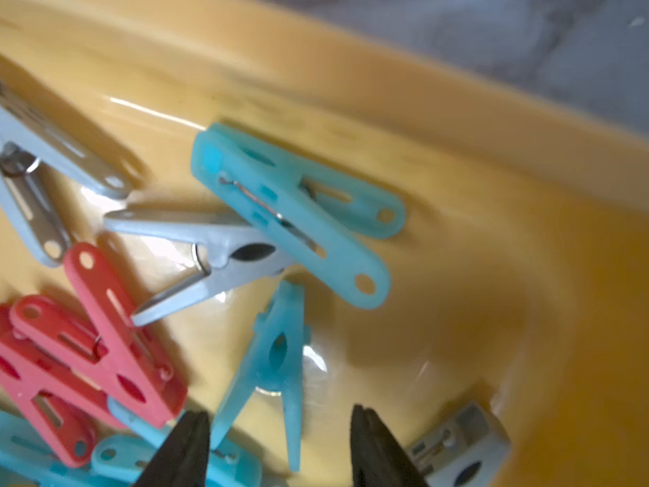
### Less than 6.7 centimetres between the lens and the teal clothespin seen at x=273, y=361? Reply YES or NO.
NO

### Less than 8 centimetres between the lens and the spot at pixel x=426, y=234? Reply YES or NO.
NO

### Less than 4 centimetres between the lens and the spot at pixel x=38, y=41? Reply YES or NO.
NO

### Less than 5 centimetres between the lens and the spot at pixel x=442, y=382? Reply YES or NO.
NO

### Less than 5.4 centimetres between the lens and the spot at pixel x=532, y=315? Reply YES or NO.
NO

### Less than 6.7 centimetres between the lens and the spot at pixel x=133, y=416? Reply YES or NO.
NO

